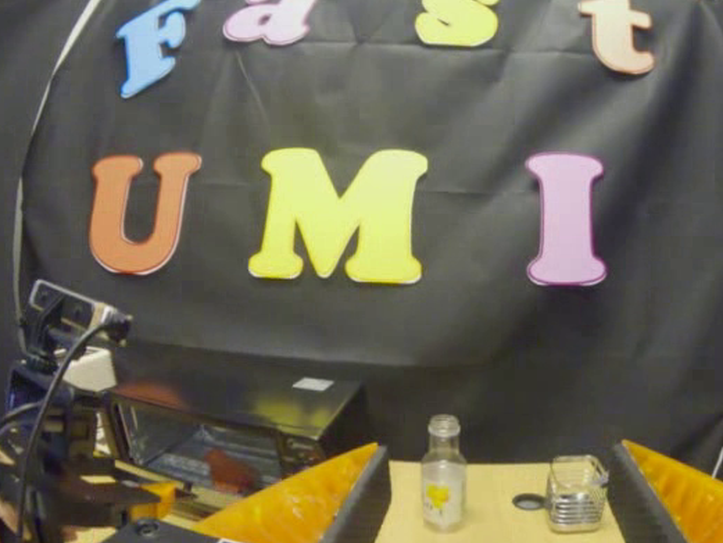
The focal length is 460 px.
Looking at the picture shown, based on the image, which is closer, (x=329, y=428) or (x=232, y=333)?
(x=329, y=428)

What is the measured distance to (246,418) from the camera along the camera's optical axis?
1.645 feet

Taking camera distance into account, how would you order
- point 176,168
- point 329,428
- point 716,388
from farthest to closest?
1. point 176,168
2. point 716,388
3. point 329,428

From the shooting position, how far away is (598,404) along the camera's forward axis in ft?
2.52

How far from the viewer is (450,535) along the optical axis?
49.6 centimetres

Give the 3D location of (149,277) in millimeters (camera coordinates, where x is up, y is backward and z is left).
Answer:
(-12, -955, 505)

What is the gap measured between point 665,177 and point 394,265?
2.026 feet

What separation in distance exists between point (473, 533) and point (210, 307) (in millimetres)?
716

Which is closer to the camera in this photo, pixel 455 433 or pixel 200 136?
pixel 455 433

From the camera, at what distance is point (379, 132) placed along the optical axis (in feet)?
2.95

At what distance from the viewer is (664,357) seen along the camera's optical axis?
73.7 centimetres

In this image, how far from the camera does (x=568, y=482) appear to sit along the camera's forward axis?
0.50 meters

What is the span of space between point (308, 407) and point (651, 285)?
708mm

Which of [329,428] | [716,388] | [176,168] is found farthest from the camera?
[176,168]

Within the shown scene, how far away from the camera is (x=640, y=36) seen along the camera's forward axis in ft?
2.58

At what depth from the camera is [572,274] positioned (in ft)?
2.60

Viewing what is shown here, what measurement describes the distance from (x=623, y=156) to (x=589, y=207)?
0.503ft

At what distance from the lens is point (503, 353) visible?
32.29 inches

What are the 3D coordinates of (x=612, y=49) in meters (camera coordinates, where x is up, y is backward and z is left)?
(0.607, -0.797, -0.538)

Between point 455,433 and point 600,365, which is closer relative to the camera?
point 455,433

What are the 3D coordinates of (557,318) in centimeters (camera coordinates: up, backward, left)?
(-10.6, -80.0, -37.6)

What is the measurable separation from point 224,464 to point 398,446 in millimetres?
371

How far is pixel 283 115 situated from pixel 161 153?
1.032 feet
